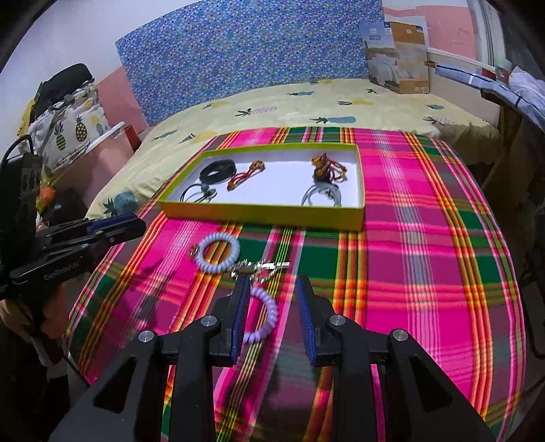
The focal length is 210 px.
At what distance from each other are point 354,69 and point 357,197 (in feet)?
5.105

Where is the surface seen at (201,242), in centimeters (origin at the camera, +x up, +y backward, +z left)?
(-1.7, -23.6, 8.1)

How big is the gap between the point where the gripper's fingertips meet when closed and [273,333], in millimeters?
60

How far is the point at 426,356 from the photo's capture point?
5.0cm

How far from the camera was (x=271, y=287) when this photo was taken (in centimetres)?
19.2

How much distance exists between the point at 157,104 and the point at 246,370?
167.3 centimetres

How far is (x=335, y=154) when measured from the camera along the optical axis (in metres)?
0.306

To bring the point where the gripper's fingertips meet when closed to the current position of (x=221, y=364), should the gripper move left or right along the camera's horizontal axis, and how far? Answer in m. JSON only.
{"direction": "left", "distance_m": 0.020}

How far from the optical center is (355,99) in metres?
0.858

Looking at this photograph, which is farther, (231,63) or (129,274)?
(231,63)

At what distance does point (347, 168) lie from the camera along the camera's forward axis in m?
0.297

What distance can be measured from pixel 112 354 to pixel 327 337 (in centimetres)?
23.6

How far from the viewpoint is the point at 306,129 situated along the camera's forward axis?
431 millimetres

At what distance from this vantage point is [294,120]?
0.696 metres

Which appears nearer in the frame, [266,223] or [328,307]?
[328,307]

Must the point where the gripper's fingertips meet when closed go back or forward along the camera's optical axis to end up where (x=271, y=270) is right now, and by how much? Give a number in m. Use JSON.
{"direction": "forward", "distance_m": 0.075}

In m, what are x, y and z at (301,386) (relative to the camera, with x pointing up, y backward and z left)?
(-0.118, -0.123, -0.023)

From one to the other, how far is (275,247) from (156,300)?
148 millimetres

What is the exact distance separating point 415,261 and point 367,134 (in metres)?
0.306

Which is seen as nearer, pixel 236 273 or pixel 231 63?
pixel 236 273

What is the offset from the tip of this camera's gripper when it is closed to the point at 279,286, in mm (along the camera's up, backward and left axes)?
(-18, -61, -6)

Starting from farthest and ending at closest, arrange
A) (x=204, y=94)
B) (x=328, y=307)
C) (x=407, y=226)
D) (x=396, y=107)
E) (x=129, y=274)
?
(x=204, y=94)
(x=396, y=107)
(x=129, y=274)
(x=407, y=226)
(x=328, y=307)

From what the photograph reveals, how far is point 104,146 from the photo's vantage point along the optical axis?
2.503 feet

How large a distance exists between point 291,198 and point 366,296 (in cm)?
15.7

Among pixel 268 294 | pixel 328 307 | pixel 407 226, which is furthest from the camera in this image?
pixel 407 226

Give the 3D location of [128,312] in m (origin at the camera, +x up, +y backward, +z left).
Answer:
(-0.099, -0.191, 0.168)

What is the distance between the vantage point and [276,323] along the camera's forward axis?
165 millimetres
